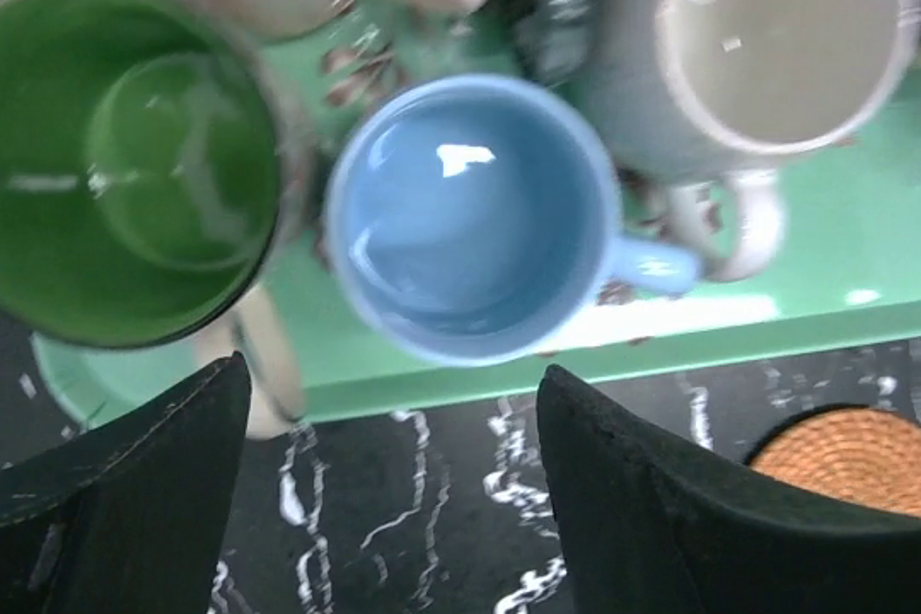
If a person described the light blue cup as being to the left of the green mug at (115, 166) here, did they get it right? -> no
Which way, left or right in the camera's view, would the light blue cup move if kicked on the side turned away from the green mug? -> left
